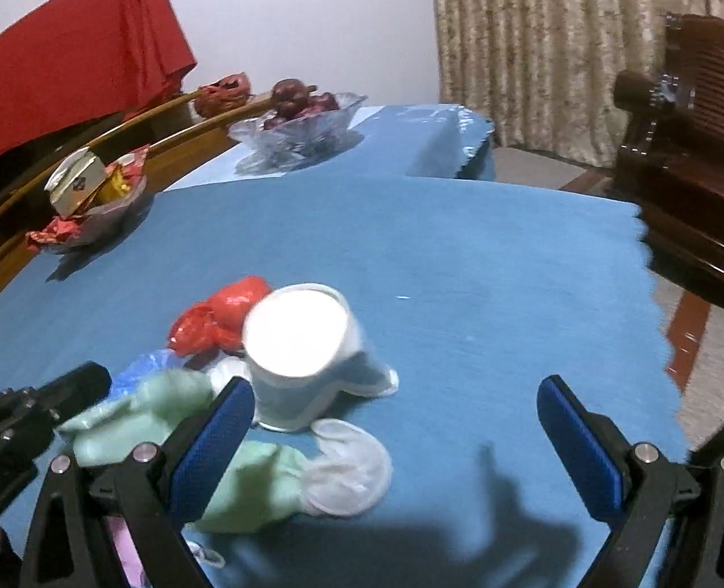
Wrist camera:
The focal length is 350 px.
Q: How much farther from the viewer is the spot at pixel (x=155, y=113) than the spot at pixel (x=343, y=294), in inches?
A: 26.2 inches
Q: How much farther from the viewer is the spot at pixel (x=583, y=179) than the spot at pixel (x=491, y=542), in inches?
A: 52.6 inches
Q: How much farther from the viewer is the spot at pixel (x=510, y=157) than the spot at pixel (x=585, y=516), in inches?
A: 66.2 inches
Q: Could you tell me how far apart the spot at pixel (x=155, y=113) and the spot at pixel (x=583, y=179) really are, in inches?
A: 76.6 inches
Q: What's the distance from my viewpoint to the spot at pixel (x=375, y=95), in inches?
A: 75.4 inches
